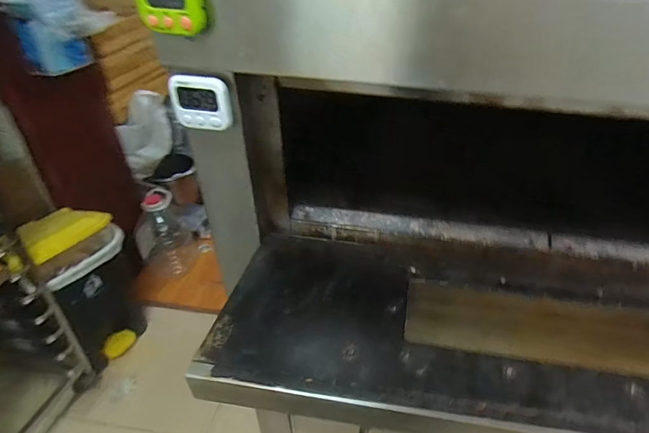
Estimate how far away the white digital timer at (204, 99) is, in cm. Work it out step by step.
Edge pixels: (170, 103), (231, 103)
Physical size ≈ 7.7 cm
Apparent size = 231 - 170 = 61 px
Focal length ≈ 400 px
Distance = focal length * physical size / apparent size = 400 * 7.7 / 61 = 50.5 cm
